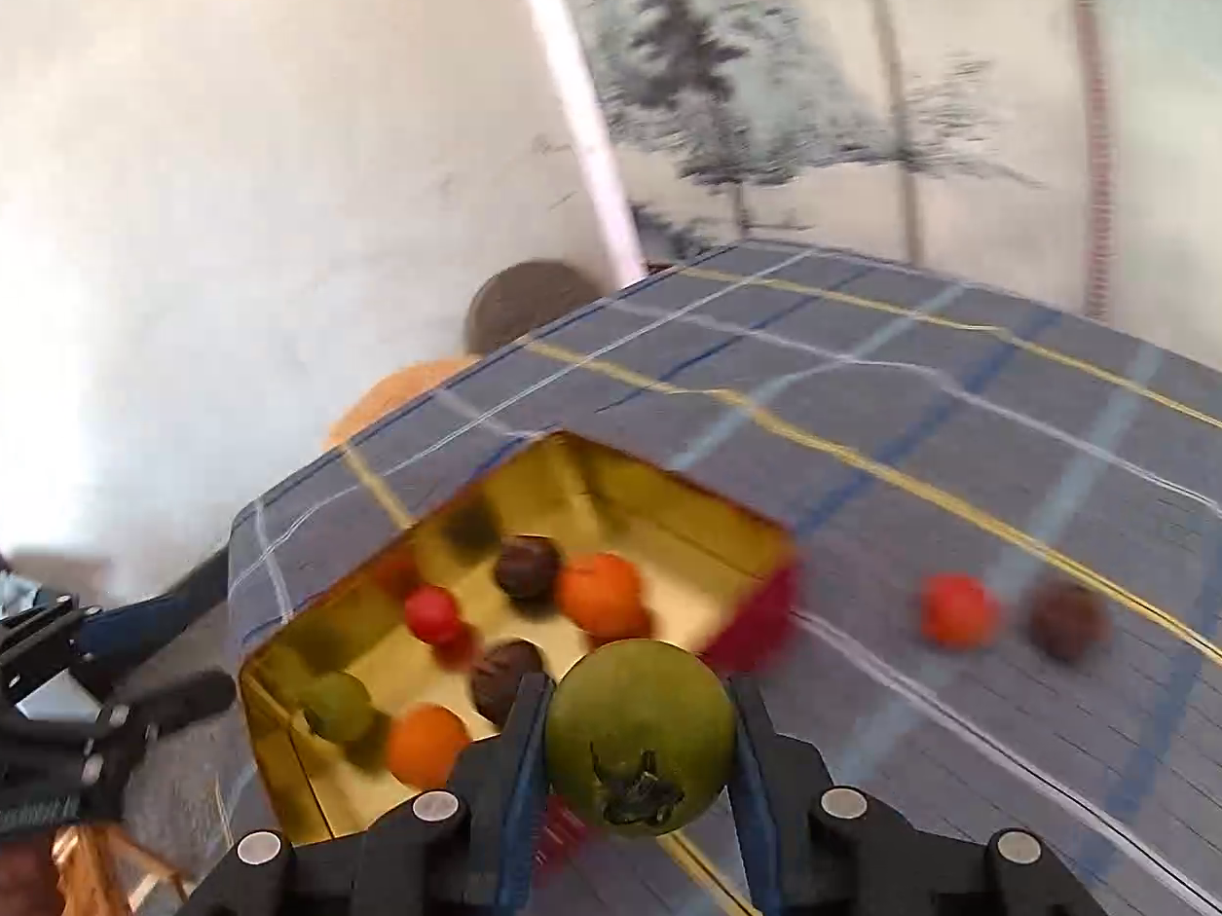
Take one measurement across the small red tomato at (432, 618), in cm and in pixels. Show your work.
Actual span ≈ 3.2 cm
Endpoints: (423, 585), (440, 645)
Apparent span = √((440 − 423)² + (645 − 585)²) = 62 px
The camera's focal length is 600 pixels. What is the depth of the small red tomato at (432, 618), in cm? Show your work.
Depth = focal length × actual span ÷ apparent span = 600 × 3.2 ÷ 62 = 31.0 cm
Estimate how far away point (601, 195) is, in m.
1.695
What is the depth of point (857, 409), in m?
0.376
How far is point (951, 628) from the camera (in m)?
0.219
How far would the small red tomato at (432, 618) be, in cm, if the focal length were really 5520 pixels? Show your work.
Depth = focal length × actual span ÷ apparent span = 5520 × 3.2 ÷ 62 = 284.9 cm
